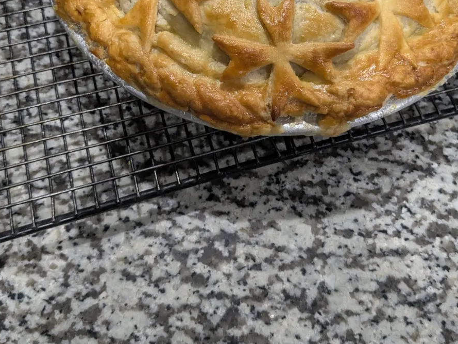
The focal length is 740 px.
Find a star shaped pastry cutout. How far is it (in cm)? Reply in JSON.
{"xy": [280, 55], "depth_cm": 36.4}
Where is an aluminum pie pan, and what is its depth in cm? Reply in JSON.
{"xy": [283, 124], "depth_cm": 37.0}
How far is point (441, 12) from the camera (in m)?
0.40
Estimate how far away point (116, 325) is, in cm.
37.8
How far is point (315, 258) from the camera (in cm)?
40.1
